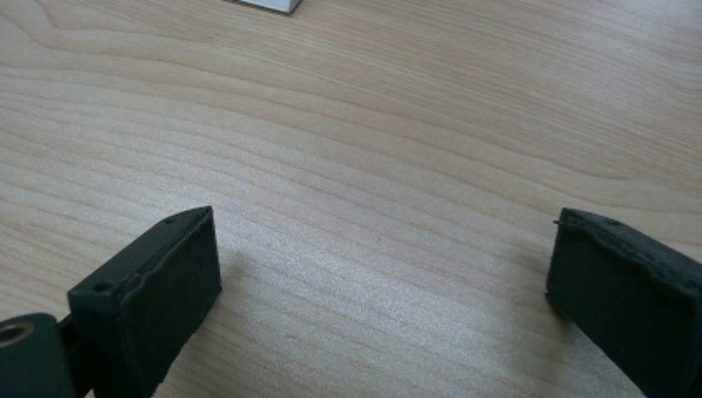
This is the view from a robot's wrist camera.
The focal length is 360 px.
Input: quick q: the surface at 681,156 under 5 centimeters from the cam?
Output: nope
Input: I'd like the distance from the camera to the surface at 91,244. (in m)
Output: approximately 0.106 meters
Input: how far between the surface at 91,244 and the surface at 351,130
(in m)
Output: approximately 0.087 meters
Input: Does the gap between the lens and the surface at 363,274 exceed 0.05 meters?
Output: yep
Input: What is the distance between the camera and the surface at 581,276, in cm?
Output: approximately 7.5 centimeters
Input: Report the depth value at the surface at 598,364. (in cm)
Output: approximately 9.1 centimeters
